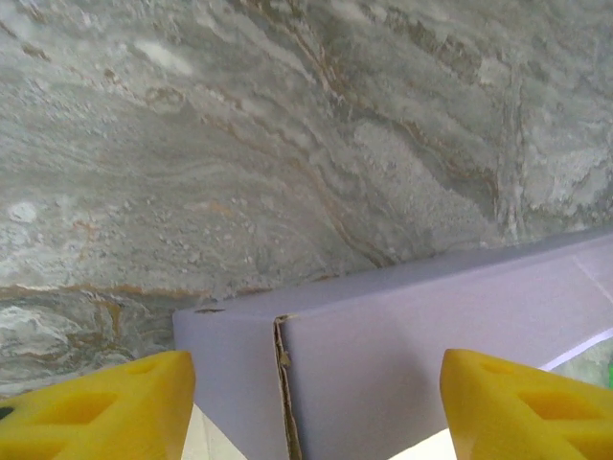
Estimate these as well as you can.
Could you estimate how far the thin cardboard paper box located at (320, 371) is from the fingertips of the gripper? 0.6 centimetres
